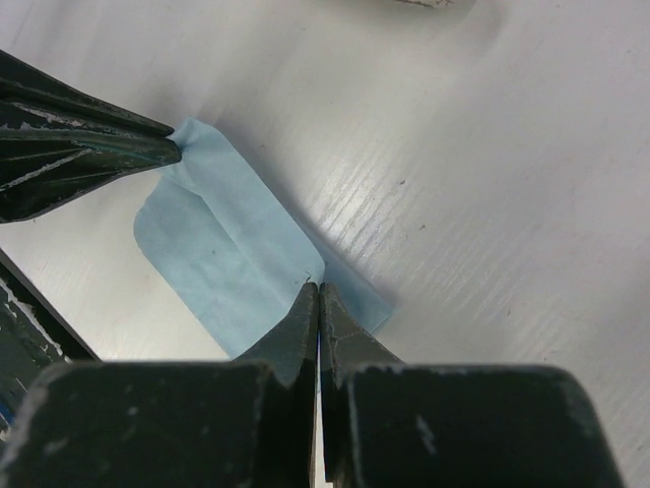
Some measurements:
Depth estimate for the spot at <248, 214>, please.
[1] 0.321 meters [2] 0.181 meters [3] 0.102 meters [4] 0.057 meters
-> [2] 0.181 meters
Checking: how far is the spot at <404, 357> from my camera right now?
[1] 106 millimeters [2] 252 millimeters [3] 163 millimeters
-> [3] 163 millimeters
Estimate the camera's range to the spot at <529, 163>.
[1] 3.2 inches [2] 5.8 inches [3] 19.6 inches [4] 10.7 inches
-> [2] 5.8 inches
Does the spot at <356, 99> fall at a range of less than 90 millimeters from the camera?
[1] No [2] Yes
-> [1] No
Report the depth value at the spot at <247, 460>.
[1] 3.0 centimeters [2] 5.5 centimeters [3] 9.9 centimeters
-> [1] 3.0 centimeters
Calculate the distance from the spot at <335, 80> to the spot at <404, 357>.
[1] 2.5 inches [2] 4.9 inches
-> [2] 4.9 inches
